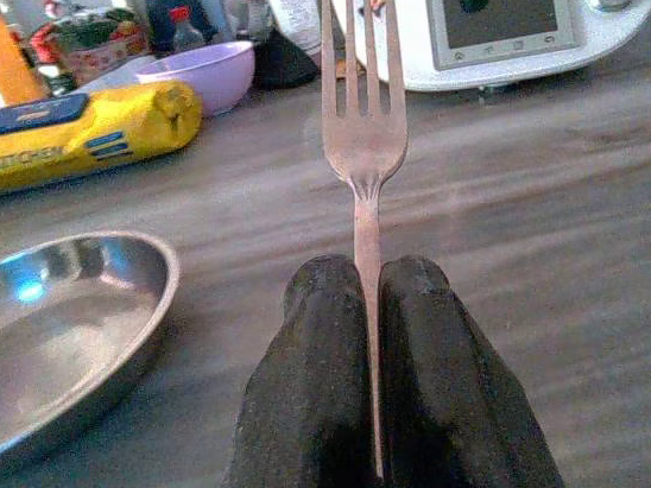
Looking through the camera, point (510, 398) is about 0.062 m away.
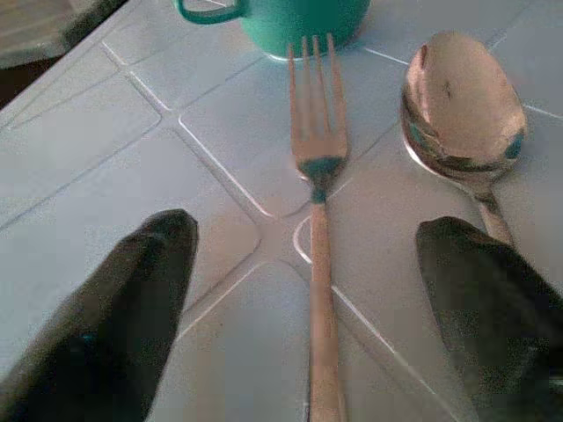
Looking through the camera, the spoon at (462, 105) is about 0.122 m away.
